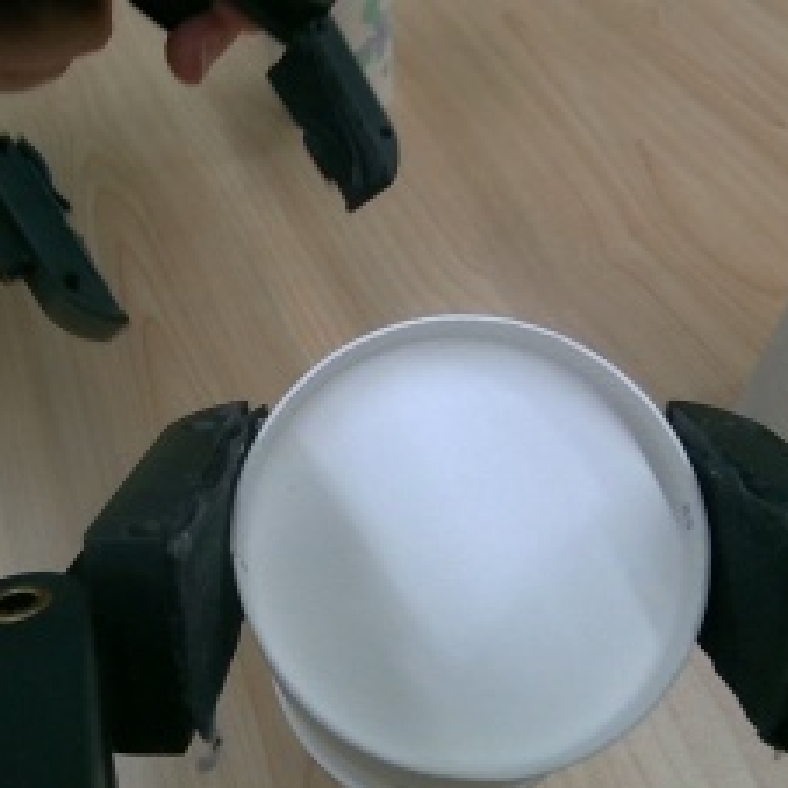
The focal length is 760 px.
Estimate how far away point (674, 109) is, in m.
0.34
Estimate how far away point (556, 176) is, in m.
0.33
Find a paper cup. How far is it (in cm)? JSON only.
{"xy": [472, 545], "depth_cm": 8.3}
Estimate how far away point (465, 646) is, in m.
0.08
